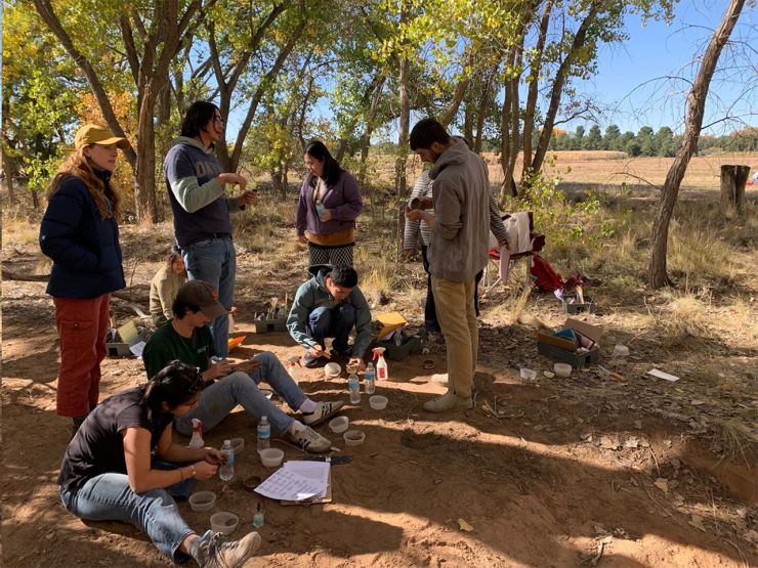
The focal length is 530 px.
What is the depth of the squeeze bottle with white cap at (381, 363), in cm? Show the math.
Edge pixels: (378, 347), (383, 380)
True size ≈ 28.1 cm
Size in the image = √((383 − 378)² + (380 − 347)²) = 33 px
Depth = focal length × true size ÷ size in the image = 530 × 28.1 ÷ 33 = 451.3 cm
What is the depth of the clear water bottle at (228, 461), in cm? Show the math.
Edge pixels: (226, 439), (226, 482)
True size ≈ 24.0 cm
Size in the image = 482 − 439 = 43 px
Depth = focal length × true size ÷ size in the image = 530 × 24.0 ÷ 43 = 295.8 cm
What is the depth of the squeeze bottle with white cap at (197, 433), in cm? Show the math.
Edge pixels: (198, 419), (195, 448)
True size ≈ 17.2 cm
Size in the image = √((198 − 195)² + (448 − 419)²) = 29 px
Depth = focal length × true size ÷ size in the image = 530 × 17.2 ÷ 29 = 314.3 cm
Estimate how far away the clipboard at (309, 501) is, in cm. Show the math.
Edge pixels: (279, 503), (330, 472)
True size ≈ 31.9 cm
Size in the image = √((330 − 279)² + (503 − 472)²) = 60 px
Depth = focal length × true size ÷ size in the image = 530 × 31.9 ÷ 60 = 281.8 cm
